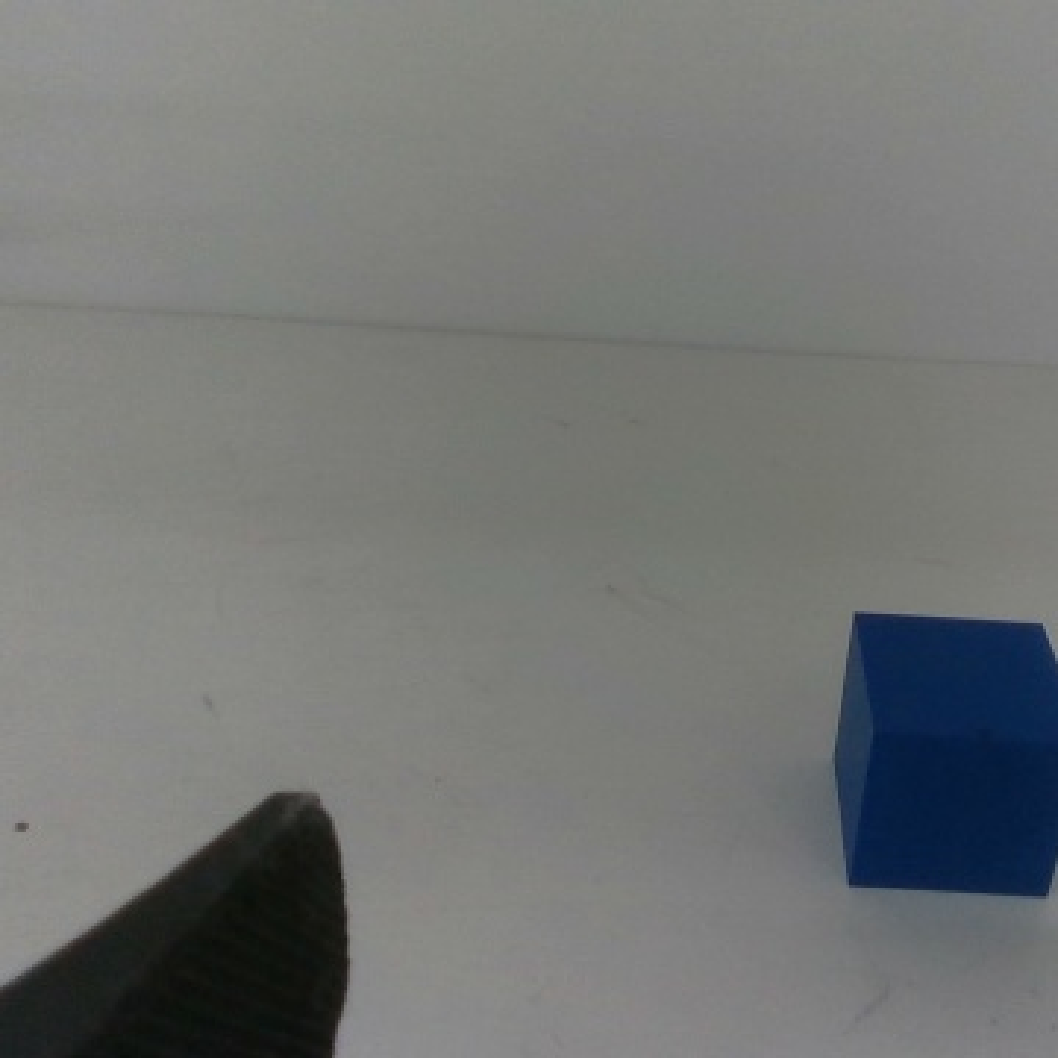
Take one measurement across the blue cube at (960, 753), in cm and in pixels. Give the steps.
Actual size ≈ 7.0 cm
Edge pixels: (952, 892), (969, 622)
Size in pixels = √((969 − 952)² + (892 − 622)²) = 271 px
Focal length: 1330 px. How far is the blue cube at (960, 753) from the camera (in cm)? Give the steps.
Depth = focal length × actual size / size in pixels = 1330 × 7.0 / 271 = 34.4 cm
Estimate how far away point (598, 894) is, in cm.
33.5
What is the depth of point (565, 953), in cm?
31.8
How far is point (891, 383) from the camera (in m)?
0.632
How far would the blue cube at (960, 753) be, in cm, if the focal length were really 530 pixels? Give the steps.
Depth = focal length × actual size / size in pixels = 530 × 7.0 / 271 = 13.7 cm
